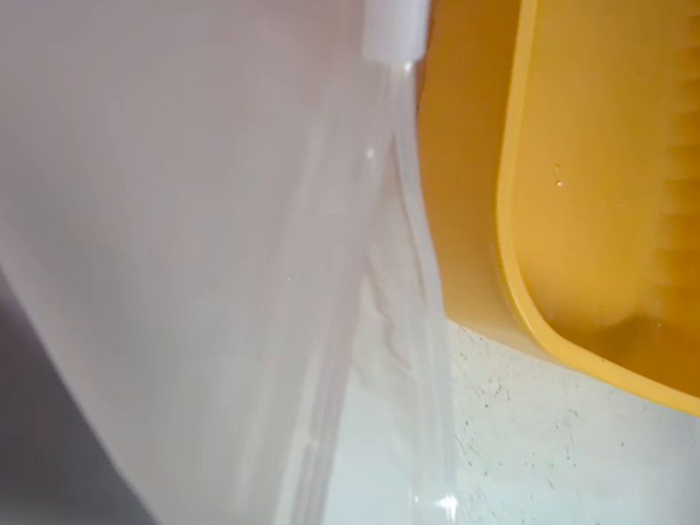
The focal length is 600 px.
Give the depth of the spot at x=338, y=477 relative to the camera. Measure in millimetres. Approx. 248 millimetres
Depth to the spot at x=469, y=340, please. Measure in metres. Approx. 0.303 metres
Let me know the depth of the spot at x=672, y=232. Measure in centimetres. Approx. 40.3 centimetres
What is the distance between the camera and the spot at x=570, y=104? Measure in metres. Approx. 0.358 metres
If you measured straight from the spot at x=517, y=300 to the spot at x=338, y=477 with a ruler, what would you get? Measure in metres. Approx. 0.097 metres
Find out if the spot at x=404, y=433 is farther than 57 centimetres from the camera No
